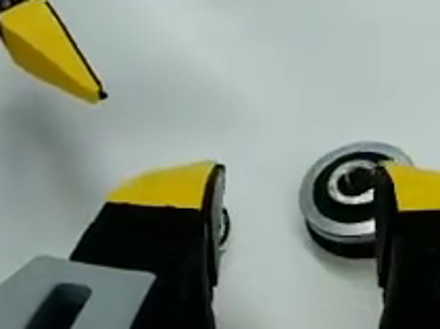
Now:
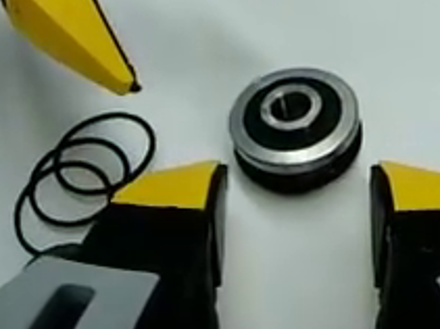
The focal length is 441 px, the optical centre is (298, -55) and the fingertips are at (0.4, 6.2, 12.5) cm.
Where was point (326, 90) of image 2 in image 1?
[381, 160]
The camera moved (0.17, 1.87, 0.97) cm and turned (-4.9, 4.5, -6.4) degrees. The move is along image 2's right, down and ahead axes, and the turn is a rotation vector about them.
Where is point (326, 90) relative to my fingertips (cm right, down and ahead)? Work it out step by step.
Match in image 1: (381, 160)
Lens distortion: too large to triangulate
Estimated depth ~ 13.7 cm
Right of the camera ~ 0.9 cm
Down from the camera ~ 4.7 cm
Offset = (right, down, depth) - fingertips = (0.9, 4.7, 13.7) - (0.4, 6.2, 12.5) = (0.5, -1.5, 1.2) cm
Between the fingers? maybe
